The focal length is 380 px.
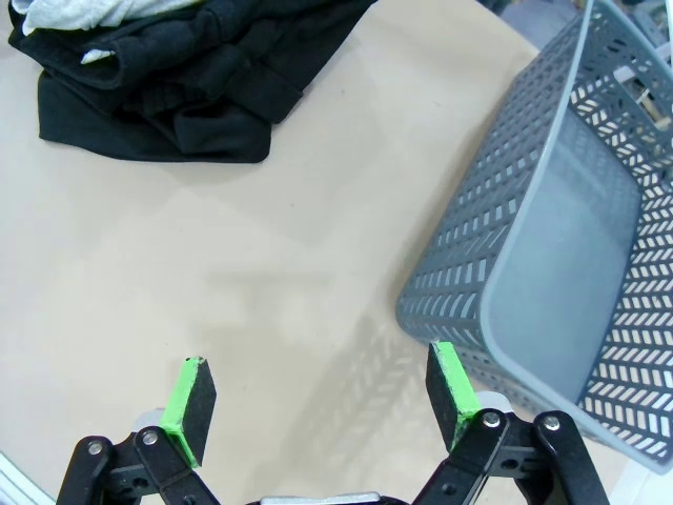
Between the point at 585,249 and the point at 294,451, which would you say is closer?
the point at 294,451

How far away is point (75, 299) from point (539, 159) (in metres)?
0.287

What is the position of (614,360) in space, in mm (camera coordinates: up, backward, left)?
(-90, -270, -248)

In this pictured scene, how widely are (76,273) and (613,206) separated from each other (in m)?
0.476

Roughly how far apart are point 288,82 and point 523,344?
10.17 inches

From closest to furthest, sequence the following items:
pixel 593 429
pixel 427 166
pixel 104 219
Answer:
1. pixel 593 429
2. pixel 104 219
3. pixel 427 166

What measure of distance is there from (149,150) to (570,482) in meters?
0.277

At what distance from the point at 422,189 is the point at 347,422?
0.574ft

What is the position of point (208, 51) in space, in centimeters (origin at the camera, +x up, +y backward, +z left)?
(11.4, -17.9, 7.0)

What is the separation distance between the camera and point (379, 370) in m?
0.254

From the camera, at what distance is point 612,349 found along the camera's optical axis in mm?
278

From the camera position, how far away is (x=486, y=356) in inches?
5.83

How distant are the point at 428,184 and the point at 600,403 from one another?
0.241 metres

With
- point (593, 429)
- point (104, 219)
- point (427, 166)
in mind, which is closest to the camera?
point (593, 429)

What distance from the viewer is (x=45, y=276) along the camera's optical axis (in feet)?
0.706

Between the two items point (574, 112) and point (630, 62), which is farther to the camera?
point (574, 112)

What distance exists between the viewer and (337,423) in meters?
0.245

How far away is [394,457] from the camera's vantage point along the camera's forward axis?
24.9 centimetres

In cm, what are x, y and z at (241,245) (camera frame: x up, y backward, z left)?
(0.9, -24.6, 6.2)

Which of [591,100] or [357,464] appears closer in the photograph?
[357,464]

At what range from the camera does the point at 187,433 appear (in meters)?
0.097

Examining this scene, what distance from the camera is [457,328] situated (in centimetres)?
16.7

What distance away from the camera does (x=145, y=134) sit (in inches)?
8.98
